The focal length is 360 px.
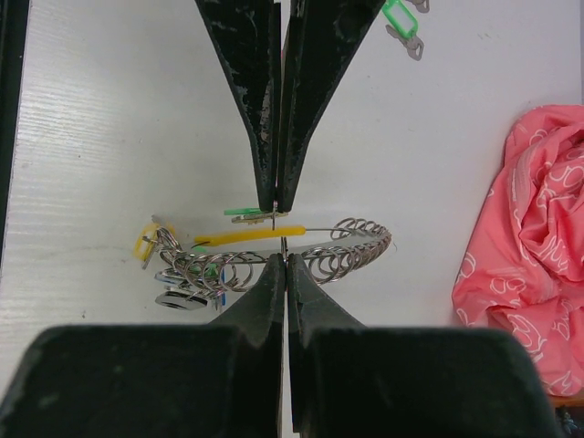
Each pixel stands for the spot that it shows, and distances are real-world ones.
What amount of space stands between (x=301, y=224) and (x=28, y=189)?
18.7 centimetres

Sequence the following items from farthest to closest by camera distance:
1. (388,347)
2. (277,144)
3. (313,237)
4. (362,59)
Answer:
(362,59)
(313,237)
(277,144)
(388,347)

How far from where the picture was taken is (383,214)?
341mm

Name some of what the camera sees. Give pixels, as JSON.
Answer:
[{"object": "yellow band", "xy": [265, 235]}, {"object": "ring", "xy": [174, 275]}]

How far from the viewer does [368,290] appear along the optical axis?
0.327m

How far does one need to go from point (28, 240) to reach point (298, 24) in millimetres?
210

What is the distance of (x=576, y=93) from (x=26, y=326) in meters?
0.723

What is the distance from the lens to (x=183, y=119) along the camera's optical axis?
0.836 ft

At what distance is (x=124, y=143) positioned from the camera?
0.235m

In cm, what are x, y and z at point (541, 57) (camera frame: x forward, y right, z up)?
(49.6, 35.2, 22.8)

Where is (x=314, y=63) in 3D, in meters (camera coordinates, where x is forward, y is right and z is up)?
(0.087, 0.006, 0.039)

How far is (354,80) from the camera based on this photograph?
332 millimetres

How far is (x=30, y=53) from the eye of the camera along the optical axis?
213 millimetres

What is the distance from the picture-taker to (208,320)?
10.08 inches

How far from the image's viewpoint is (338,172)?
318 millimetres

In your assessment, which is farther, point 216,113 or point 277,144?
point 216,113

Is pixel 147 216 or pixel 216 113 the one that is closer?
pixel 147 216

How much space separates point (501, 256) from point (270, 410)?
399mm
